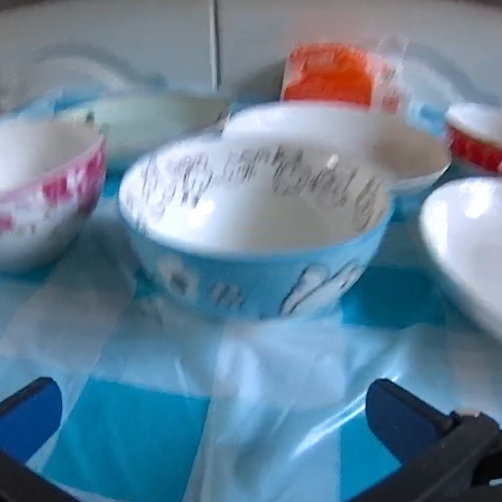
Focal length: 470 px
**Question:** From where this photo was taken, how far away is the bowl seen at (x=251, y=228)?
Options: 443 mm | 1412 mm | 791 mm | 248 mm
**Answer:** 248 mm

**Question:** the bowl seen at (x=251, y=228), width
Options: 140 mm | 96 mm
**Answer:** 96 mm

